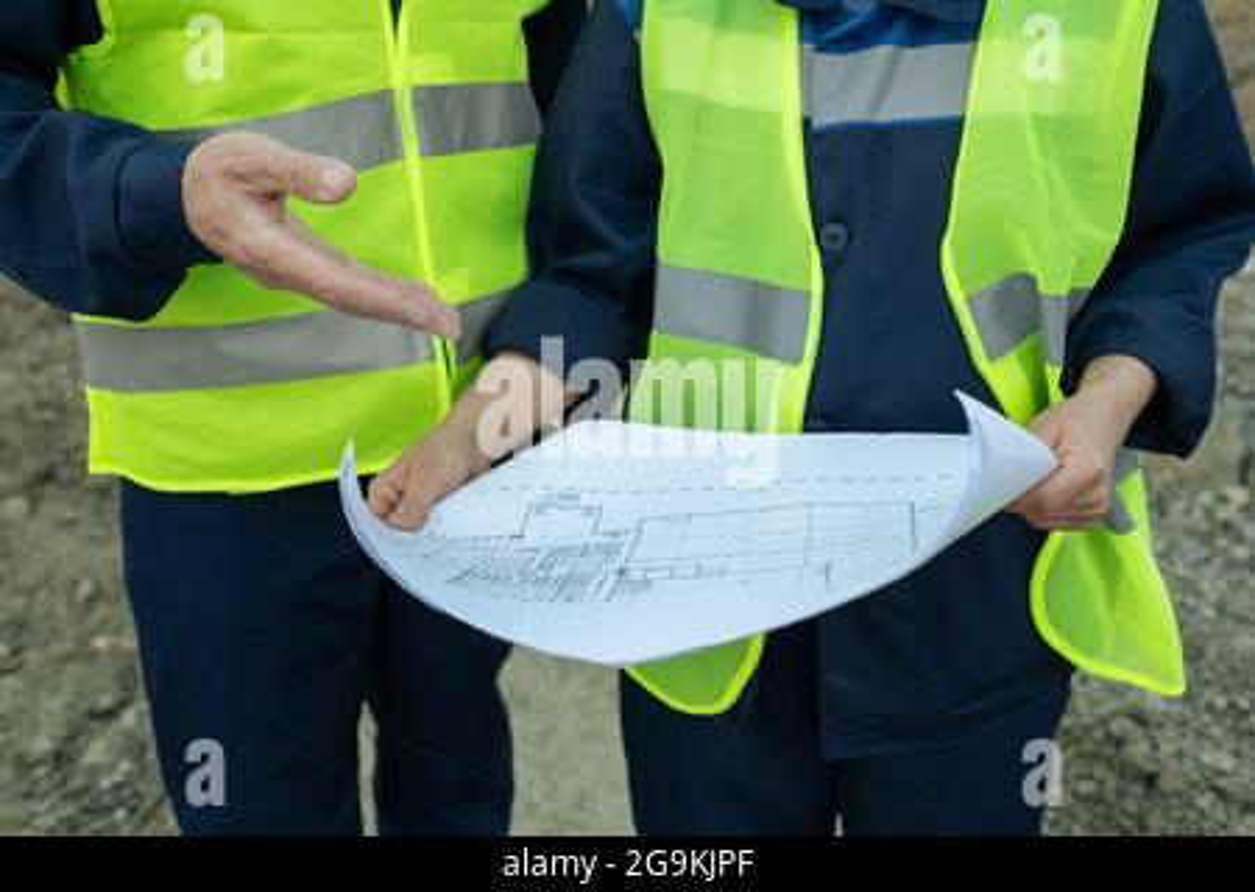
Relative to the camera, the cuff of sleeve at pixel x=561, y=330 sits at a depth of 1.64 m.
The camera sees the spot at pixel x=589, y=542 at a depth of 1.49 m.
From the viewpoint of this photo, the spot at pixel x=810, y=149 is 1.55 m away.
Between the spot at pixel x=598, y=645 and the spot at pixel x=662, y=87, the one closer to the camera is the spot at pixel x=598, y=645.
